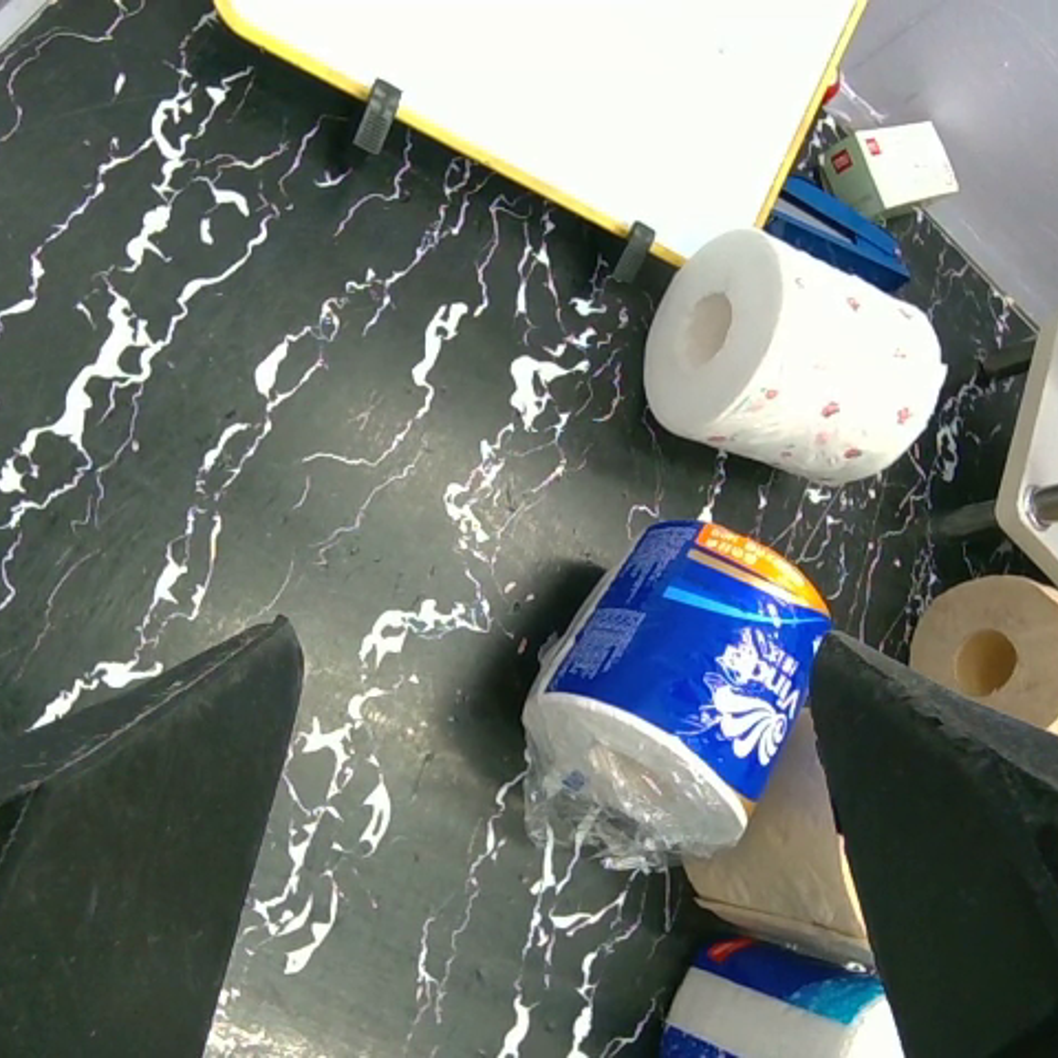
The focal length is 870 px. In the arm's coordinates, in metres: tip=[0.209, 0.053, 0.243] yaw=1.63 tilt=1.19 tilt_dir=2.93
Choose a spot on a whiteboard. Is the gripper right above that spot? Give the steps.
Whiteboard: at (655, 111)
Spot straight below the gripper: (233, 696)
Offset right in the image ≈ 0.166 m
Offset up in the image ≈ 0.297 m
Image right, in the arm's axes = (cos(yaw), sin(yaw)) = (cos(1.63), sin(1.63)) = (-0.059, 0.998)
Image up, in the arm's axes = (-sin(yaw), cos(yaw)) = (-0.998, -0.059)
Move = offset right × image right + offset up × image up = 0.166 × (-0.059, 0.998) + 0.297 × (-0.998, -0.059) = (-0.306, 0.148) m
Target = tip + move = (0.209, 0.053) + (-0.306, 0.148) = (-0.097, 0.201) m
Distance to move = √((-0.306)² + 0.148²) = 0.340 m
Lined up (within 0.02 m)? 0.340 ≥ 0.02, so no
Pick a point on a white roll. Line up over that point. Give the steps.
White roll: at (787, 364)
Spot straight below the gripper: (233, 696)
Offset right in the image ≈ 0.212 m
Offset up in the image ≈ 0.155 m
Image right, in the arm's axes = (cos(yaw), sin(yaw)) = (cos(1.63), sin(1.63)) = (-0.059, 0.998)
Image up, in the arm's axes = (-sin(yaw), cos(yaw)) = (-0.998, -0.059)
Move = offset right × image right + offset up × image up = 0.212 × (-0.059, 0.998) + 0.155 × (-0.998, -0.059) = (-0.167, 0.202) m
Target = tip + move = (0.209, 0.053) + (-0.167, 0.202) = (0.042, 0.255) m
Distance to move = √((-0.167)² + 0.202²) = 0.262 m
Lined up before moving (within 0.02 m)? 0.262 ≥ 0.02, so no
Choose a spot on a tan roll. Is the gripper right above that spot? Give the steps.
Tan roll: at (1012, 644)
Spot straight below the gripper: (233, 696)
Offset right in the image ≈ 0.411 m
Offset up in the image ≈ 0.039 m
Image right, in the arm's axes = (cos(yaw), sin(yaw)) = (cos(1.63), sin(1.63)) = (-0.059, 0.998)
Image up, in the arm's axes = (-sin(yaw), cos(yaw)) = (-0.998, -0.059)
Move = offset right × image right + offset up × image up = 0.411 × (-0.059, 0.998) + 0.039 × (-0.998, -0.059) = (-0.063, 0.408) m
Target = tip + move = (0.209, 0.053) + (-0.063, 0.408) = (0.146, 0.461) m
Distance to move = √((-0.063)² + 0.408²) = 0.413 m
Lined up (within 0.02 m)? 0.413 ≥ 0.02, so no
